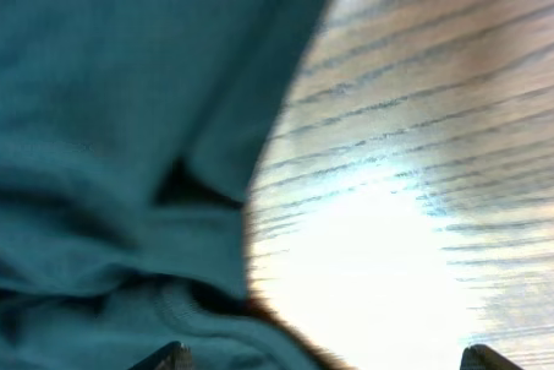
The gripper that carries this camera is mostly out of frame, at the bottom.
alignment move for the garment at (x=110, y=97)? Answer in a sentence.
Move the gripper 3.0 inches to the left and 2.1 inches up.
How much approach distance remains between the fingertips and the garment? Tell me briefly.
2.9 inches from the fingertips.
